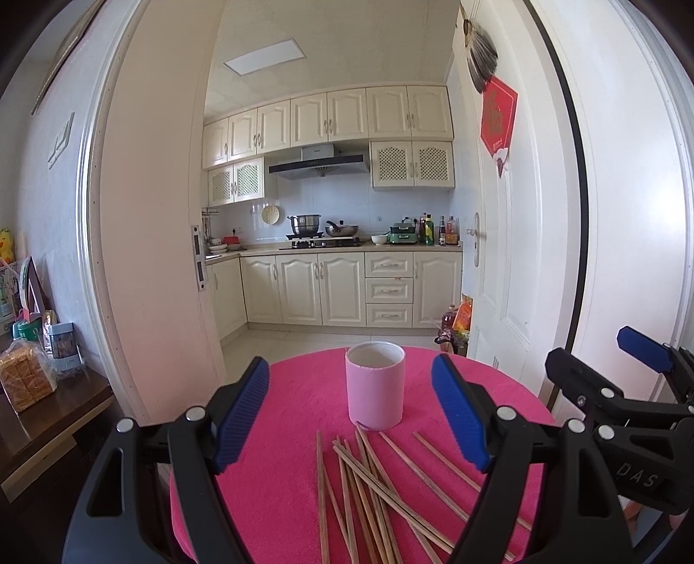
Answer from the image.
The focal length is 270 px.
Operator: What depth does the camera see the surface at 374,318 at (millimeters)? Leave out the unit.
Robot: 2251
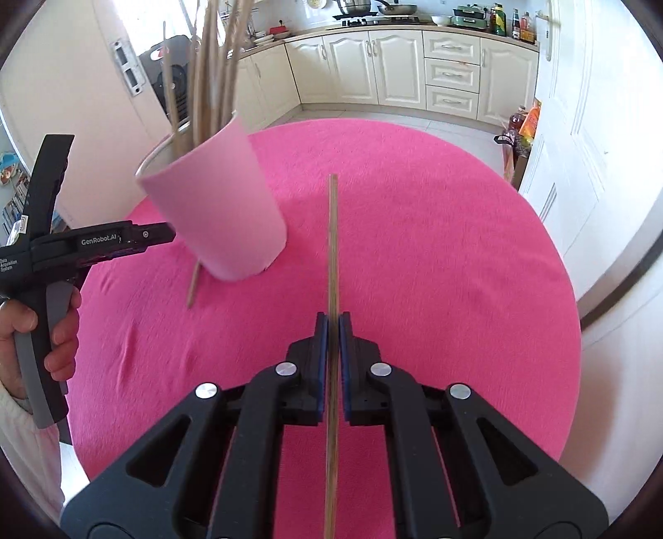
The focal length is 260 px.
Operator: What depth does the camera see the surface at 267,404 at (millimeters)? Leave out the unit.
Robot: 61
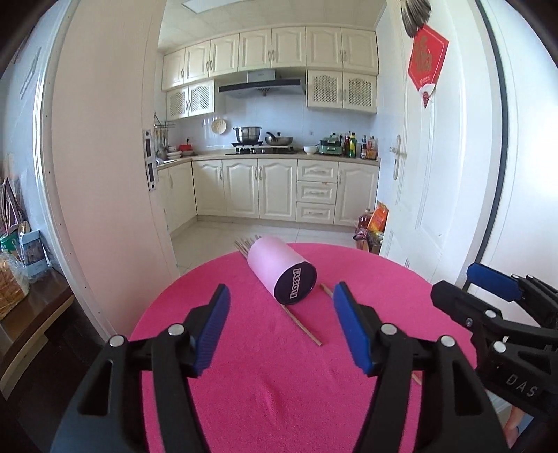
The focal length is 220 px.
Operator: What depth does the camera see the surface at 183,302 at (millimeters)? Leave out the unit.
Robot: 317
